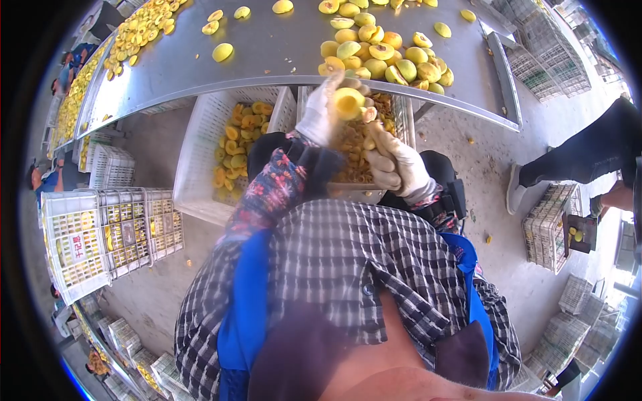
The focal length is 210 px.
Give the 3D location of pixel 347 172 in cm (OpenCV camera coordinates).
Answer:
(3.0, -11.2, 70.0)

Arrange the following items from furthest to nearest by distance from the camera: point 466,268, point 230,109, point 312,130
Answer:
point 230,109 → point 312,130 → point 466,268

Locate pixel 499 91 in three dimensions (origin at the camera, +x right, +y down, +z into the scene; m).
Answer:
(0.514, -0.363, 0.429)

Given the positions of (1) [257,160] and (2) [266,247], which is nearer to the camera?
(2) [266,247]

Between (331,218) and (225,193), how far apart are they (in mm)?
784

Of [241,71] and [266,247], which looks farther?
[241,71]

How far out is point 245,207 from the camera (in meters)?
0.309

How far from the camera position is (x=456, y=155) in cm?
83.2

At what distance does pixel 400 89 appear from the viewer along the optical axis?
380 mm

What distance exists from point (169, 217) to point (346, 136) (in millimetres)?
958

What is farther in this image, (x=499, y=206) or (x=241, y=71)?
(x=499, y=206)

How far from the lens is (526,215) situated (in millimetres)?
825

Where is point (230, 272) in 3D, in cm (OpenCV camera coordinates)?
(-11.5, 7.2, 18.8)

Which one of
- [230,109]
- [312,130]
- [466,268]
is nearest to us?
[466,268]

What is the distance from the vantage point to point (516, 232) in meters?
0.841

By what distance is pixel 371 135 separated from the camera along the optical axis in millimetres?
308

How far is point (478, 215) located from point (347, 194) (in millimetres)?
660

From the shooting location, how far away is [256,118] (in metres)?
0.794

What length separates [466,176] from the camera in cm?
82.7

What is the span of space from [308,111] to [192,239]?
42.64 inches

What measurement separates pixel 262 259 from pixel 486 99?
67.8cm

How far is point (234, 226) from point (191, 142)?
1.891 ft

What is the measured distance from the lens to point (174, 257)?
93.9 cm
